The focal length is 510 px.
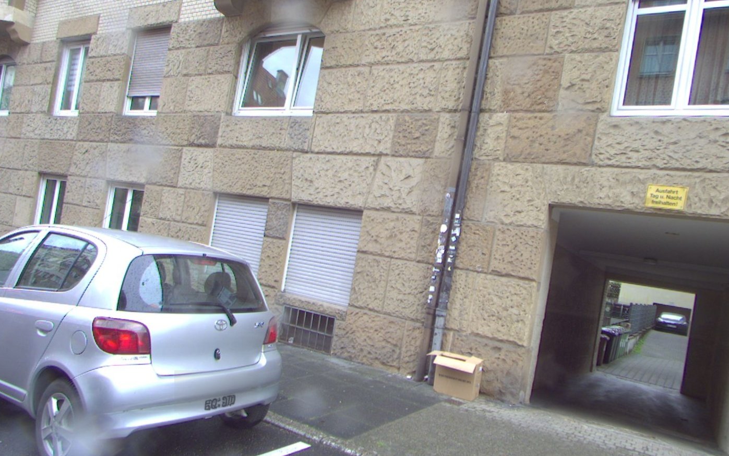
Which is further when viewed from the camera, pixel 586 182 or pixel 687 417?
pixel 687 417

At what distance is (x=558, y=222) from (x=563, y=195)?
0.68 meters

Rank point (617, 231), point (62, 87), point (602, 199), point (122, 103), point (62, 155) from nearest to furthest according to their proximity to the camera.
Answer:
point (602, 199)
point (617, 231)
point (122, 103)
point (62, 155)
point (62, 87)

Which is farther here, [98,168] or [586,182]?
[98,168]

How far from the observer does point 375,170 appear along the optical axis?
7586 millimetres

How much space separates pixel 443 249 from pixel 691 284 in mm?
9865

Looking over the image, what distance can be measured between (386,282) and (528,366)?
7.24ft

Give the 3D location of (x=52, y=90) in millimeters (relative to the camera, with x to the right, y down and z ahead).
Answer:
(-7552, -3176, 13191)

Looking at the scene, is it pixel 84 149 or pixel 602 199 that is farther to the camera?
pixel 84 149

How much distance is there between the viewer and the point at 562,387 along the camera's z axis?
10079 millimetres

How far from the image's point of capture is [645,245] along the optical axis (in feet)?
27.0

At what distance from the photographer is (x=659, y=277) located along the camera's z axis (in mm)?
13388

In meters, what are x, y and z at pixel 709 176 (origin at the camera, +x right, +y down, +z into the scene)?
(3.62, -0.52, 5.26)

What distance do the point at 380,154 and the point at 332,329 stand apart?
8.70 ft

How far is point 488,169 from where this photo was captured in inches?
260

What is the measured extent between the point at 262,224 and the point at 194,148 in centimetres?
223

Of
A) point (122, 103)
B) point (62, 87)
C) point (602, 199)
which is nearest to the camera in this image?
point (602, 199)

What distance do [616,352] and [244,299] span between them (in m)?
15.8

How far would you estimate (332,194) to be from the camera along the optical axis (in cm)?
790

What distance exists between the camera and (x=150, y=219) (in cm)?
1036

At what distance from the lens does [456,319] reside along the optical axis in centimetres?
651

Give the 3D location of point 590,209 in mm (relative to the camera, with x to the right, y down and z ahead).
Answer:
(2654, -208, 5942)

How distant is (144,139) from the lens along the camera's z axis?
10.7m
